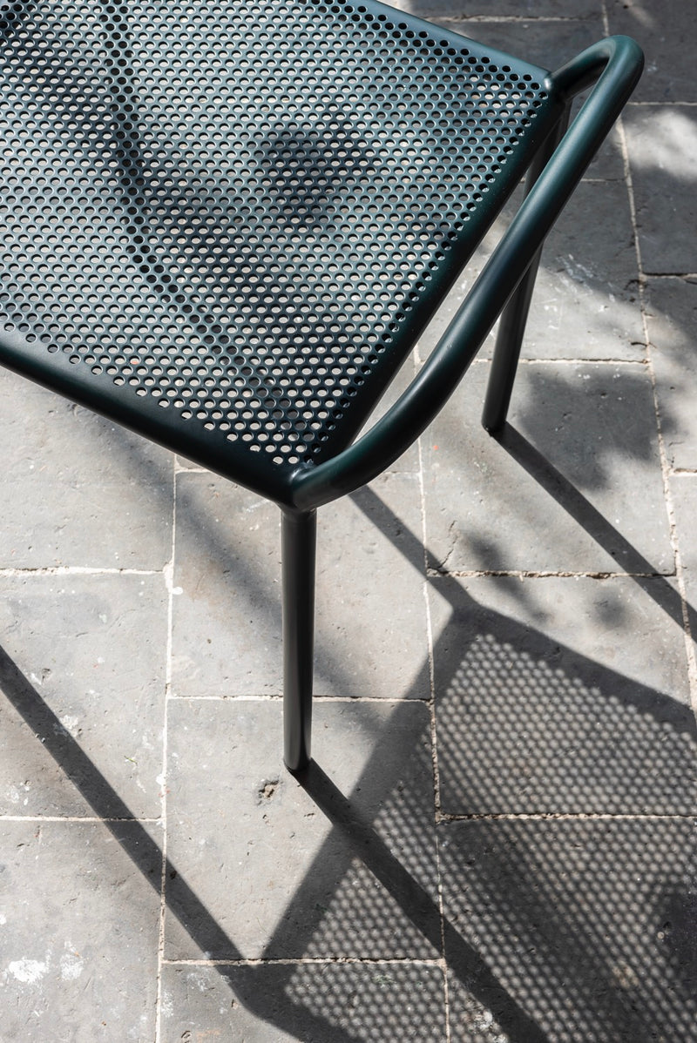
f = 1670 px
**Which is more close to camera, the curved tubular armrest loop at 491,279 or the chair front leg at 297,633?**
the curved tubular armrest loop

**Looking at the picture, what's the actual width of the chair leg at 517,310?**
around 0.02 m

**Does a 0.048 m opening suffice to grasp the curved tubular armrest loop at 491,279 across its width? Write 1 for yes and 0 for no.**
1

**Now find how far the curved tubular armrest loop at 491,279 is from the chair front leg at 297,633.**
around 0.36 m

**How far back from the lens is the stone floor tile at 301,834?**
around 1.56 m

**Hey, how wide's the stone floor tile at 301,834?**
around 0.25 m

